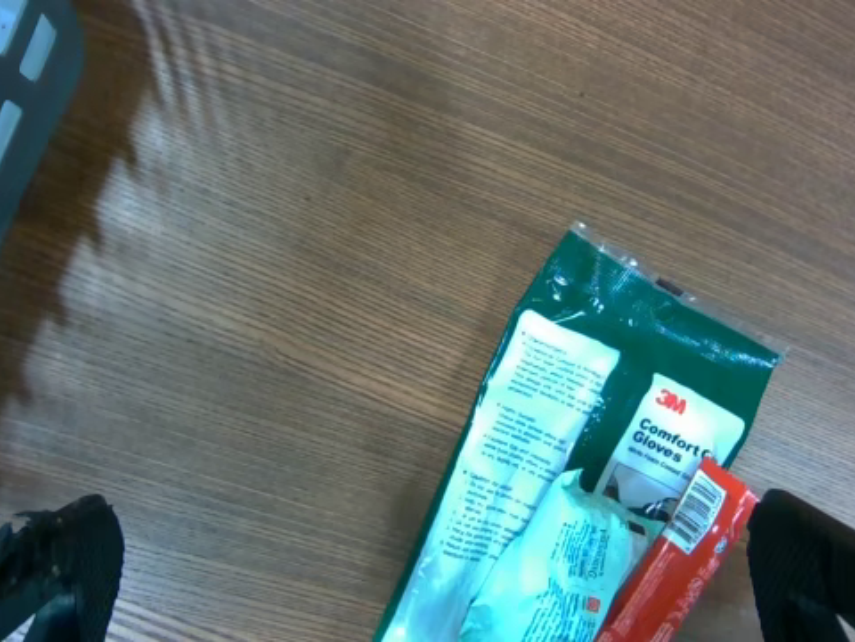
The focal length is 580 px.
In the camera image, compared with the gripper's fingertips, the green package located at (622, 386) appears higher.
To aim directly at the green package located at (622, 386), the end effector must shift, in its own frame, down.
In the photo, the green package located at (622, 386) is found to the right of the gripper.
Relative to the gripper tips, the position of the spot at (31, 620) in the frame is lower.
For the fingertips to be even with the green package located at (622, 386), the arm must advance 16 cm.
